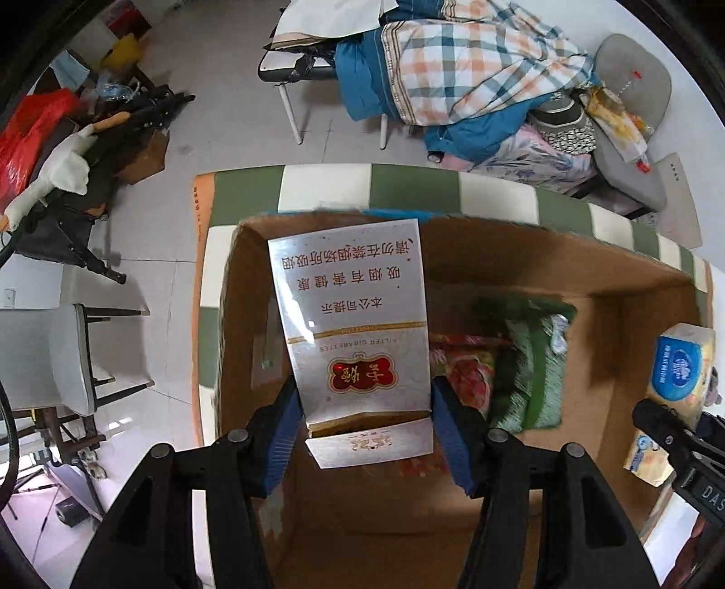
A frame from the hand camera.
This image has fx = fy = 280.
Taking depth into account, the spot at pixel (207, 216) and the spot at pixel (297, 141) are 92.9cm apart.
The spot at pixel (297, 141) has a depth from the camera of 95.9cm.
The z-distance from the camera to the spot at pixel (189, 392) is 96.4cm.
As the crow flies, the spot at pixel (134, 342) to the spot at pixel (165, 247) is 48.0cm.
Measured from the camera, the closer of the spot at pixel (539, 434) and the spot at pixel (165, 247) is the spot at pixel (539, 434).
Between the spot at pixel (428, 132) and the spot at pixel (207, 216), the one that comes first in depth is the spot at pixel (207, 216).
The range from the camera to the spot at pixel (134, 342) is 98.5cm.
